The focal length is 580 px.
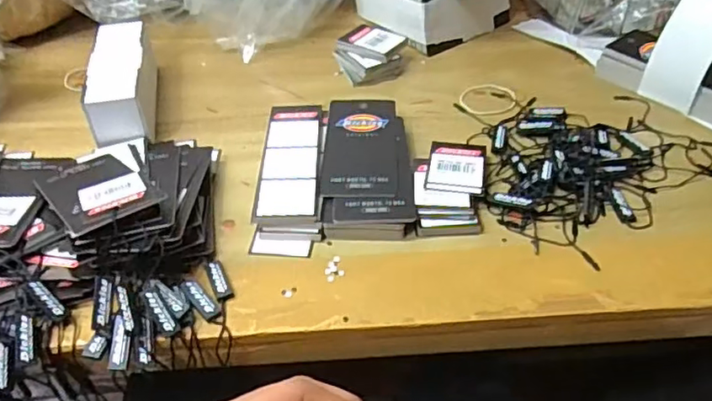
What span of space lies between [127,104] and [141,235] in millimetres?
142

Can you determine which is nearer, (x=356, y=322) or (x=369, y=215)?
(x=356, y=322)

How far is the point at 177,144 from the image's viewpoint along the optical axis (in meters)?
0.42

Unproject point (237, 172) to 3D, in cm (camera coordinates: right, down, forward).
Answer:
(-8.3, -2.0, 40.7)

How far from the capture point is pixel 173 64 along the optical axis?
518mm

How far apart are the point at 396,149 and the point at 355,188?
0.161 feet

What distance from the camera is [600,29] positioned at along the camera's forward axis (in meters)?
0.53

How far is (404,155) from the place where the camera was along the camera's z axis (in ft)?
1.30

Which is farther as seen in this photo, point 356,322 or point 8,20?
point 8,20

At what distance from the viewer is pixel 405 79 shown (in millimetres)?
492

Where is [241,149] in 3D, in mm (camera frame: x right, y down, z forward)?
(-84, -37, 427)

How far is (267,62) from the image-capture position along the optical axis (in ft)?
1.71

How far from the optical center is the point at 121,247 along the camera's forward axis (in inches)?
11.90

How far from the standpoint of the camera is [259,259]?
0.35 metres

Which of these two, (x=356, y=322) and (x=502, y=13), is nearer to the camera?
(x=356, y=322)

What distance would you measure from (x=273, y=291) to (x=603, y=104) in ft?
0.98

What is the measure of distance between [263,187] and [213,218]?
0.04m

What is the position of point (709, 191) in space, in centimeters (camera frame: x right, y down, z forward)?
(23.0, -0.6, 38.0)

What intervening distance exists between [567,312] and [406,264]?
0.09 metres

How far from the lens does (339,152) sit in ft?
1.30

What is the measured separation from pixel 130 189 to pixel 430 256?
177mm

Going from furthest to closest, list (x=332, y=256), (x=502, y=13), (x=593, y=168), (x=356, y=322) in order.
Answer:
(x=502, y=13) → (x=593, y=168) → (x=332, y=256) → (x=356, y=322)

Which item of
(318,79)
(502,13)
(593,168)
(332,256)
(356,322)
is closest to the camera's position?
(356,322)
